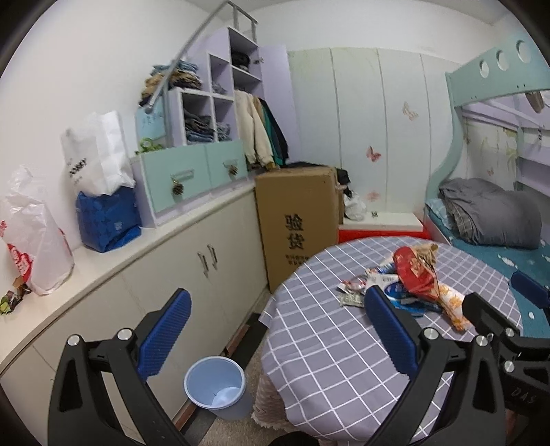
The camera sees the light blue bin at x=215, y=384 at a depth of 0.75 meters.
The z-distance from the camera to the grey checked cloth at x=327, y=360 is 0.26 meters.
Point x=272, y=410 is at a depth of 0.37 meters.
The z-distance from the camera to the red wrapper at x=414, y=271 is 0.31 meters.
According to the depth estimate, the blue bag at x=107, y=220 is 0.55 meters from the camera.
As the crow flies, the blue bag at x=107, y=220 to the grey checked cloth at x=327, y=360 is 0.75 meters.
